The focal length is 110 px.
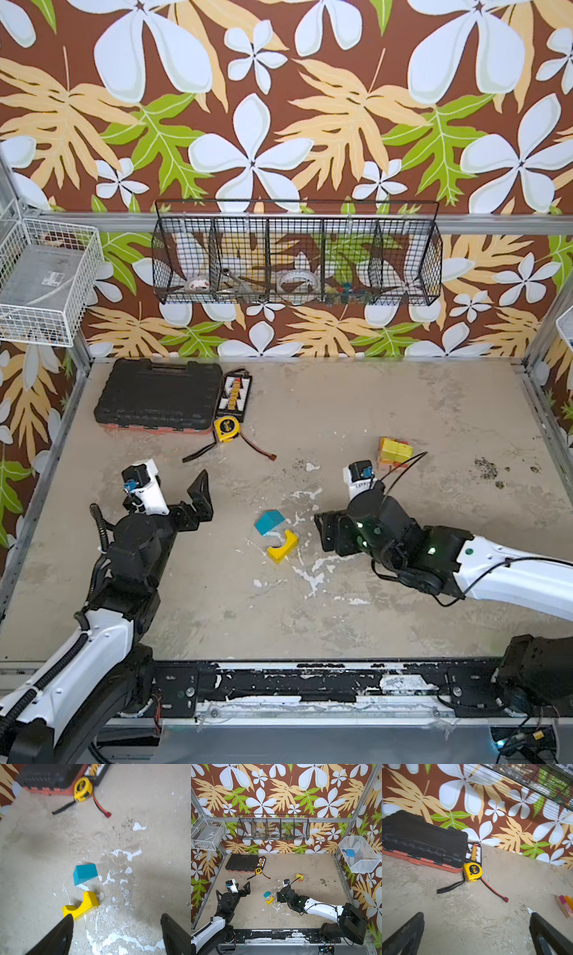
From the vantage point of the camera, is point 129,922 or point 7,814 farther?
point 7,814

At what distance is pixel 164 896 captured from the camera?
0.540ft

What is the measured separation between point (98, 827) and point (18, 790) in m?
0.540

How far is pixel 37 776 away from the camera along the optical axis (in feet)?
1.277

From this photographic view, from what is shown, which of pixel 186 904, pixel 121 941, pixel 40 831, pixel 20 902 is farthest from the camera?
pixel 40 831

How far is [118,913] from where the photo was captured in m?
0.192

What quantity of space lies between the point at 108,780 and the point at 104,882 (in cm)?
29.2

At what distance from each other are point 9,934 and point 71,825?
11.15 inches

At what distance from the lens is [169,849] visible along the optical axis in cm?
18.5

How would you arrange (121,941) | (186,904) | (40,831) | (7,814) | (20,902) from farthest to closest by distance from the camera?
(7,814) → (40,831) → (20,902) → (121,941) → (186,904)

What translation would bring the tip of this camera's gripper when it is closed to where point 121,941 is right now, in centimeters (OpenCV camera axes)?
(2.5, 7.9, 8.4)

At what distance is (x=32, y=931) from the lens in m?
0.266

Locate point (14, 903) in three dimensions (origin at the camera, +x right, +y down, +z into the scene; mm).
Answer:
(-198, 105, 319)

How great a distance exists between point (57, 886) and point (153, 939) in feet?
0.730

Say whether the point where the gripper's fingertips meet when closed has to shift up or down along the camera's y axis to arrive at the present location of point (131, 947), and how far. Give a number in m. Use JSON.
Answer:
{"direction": "down", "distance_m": 0.084}

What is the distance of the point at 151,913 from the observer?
16.7 cm

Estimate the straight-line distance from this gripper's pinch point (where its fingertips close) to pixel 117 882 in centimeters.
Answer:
12.2

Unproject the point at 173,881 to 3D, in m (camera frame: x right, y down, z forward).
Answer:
(0.136, 0.037, 0.165)

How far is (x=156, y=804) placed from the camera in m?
0.228

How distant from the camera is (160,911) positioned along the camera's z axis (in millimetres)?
162

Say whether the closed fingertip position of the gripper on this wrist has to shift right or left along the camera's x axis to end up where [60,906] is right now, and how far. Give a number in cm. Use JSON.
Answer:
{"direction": "left", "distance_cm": 9.0}

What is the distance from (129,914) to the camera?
0.600ft

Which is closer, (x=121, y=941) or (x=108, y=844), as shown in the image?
(x=121, y=941)

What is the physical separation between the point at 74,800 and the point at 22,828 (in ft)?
0.706

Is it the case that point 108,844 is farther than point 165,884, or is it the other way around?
point 108,844

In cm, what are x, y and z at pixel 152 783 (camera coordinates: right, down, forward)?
(14.6, -18.3, 25.3)

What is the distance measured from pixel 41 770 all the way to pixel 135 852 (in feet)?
1.347
